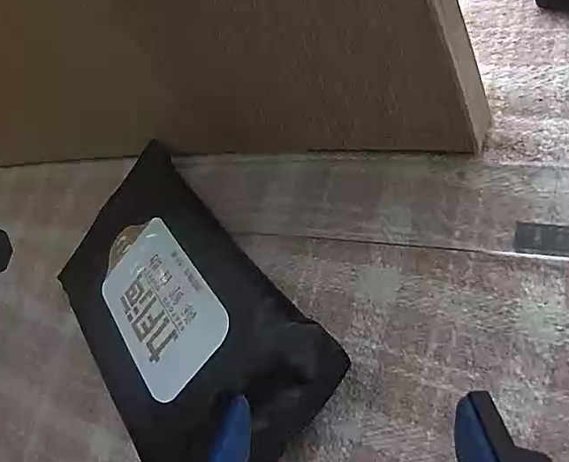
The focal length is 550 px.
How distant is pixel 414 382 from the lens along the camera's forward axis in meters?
0.139

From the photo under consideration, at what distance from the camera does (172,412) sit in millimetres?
165

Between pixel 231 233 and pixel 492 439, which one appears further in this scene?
pixel 231 233

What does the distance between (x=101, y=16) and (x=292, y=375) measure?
5.51 inches

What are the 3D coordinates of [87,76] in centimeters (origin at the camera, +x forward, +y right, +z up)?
(21.5, -8.5, 6.6)

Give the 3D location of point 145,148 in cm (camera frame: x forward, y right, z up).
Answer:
(23.7, -6.3, 3.7)

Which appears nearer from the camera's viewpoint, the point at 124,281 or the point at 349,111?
the point at 349,111

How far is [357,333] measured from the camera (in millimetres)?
155

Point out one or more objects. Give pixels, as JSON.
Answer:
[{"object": "clear plastic ruler", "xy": [437, 223]}]

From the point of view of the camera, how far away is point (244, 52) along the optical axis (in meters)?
0.166

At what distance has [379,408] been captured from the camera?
5.55 inches

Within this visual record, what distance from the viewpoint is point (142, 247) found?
206 mm

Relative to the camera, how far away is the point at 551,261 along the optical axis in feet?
0.431

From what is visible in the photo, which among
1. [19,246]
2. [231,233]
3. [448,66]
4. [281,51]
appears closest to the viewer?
[448,66]

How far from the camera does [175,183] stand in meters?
0.213

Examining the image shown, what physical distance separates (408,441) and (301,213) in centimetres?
8.5

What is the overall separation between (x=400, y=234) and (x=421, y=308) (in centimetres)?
2.5

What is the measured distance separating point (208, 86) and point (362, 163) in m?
0.061
